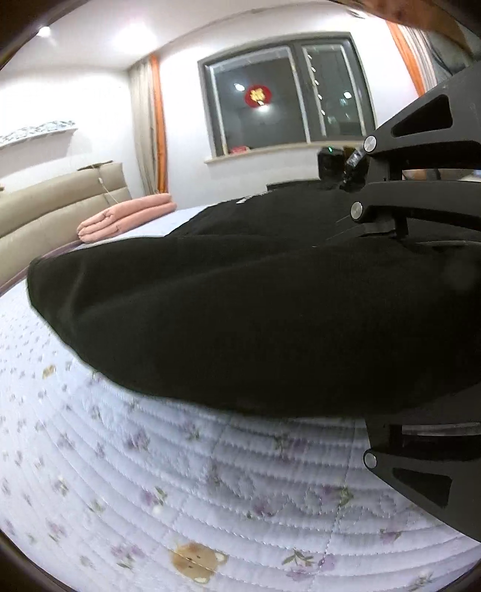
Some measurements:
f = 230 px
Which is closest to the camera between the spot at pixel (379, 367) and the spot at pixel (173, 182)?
Looking at the spot at pixel (379, 367) and the spot at pixel (173, 182), what sits nearer the lens is the spot at pixel (379, 367).

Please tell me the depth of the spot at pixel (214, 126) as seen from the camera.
The depth of the spot at pixel (214, 126) is 1.81 m.

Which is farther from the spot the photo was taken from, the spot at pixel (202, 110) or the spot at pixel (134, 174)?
Out of the spot at pixel (202, 110) and the spot at pixel (134, 174), the one further from the camera is the spot at pixel (134, 174).

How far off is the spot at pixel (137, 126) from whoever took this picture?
The range from the camera to the spot at pixel (137, 126) is 1.77 m.

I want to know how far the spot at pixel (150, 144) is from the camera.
The camera depth at the spot at pixel (150, 144) is 1.91 m.

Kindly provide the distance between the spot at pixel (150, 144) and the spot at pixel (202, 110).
A string stretched from the spot at pixel (150, 144) to the spot at pixel (202, 110) would measure 0.70 m.

